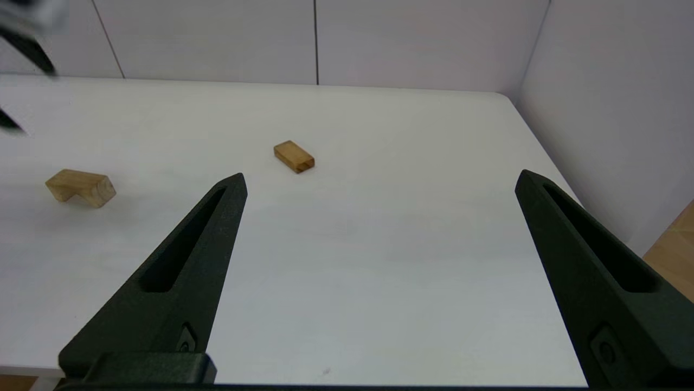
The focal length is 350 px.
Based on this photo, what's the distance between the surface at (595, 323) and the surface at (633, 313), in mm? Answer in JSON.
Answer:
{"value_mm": 12}
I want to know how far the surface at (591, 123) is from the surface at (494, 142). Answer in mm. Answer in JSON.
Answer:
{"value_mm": 117}
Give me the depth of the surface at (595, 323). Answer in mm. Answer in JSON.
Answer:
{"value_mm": 80}
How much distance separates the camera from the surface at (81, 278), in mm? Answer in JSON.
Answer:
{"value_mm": 304}
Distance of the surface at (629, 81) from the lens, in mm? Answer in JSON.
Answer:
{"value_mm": 381}
